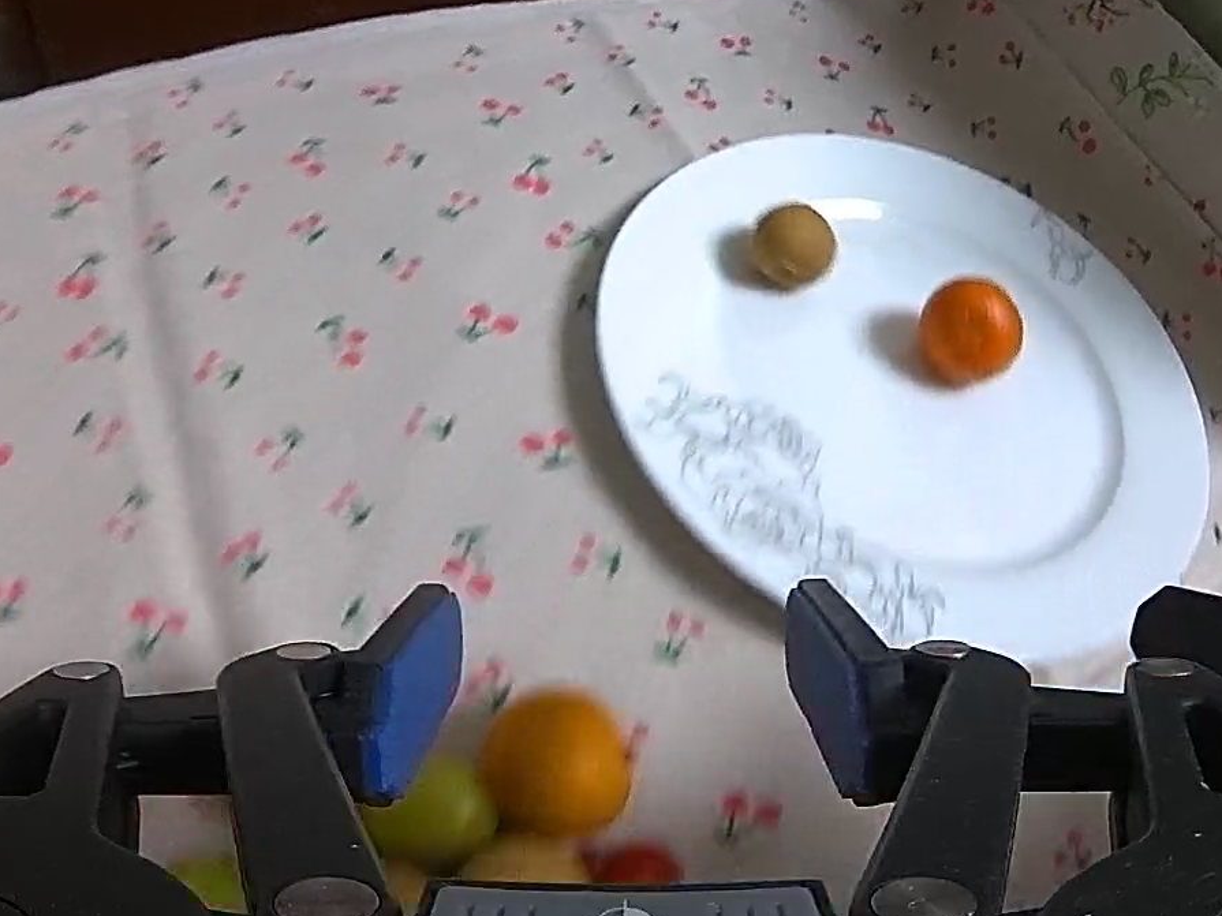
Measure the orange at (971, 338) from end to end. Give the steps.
Actual size ≈ 3.2 cm
Edges: (952, 279), (985, 378)
Apparent size = √((985 - 952)² + (378 - 279)²) = 104 px
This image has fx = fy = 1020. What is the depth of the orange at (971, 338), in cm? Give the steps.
Distance from the camera = focal length × actual size / apparent size = 1020 × 3.2 / 104 = 31.4 cm
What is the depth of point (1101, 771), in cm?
8.7
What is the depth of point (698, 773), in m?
0.23
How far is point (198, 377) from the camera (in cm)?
26.8
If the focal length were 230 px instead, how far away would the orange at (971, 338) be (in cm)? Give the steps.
Distance from the camera = focal length × actual size / apparent size = 230 × 3.2 / 104 = 7.1 cm
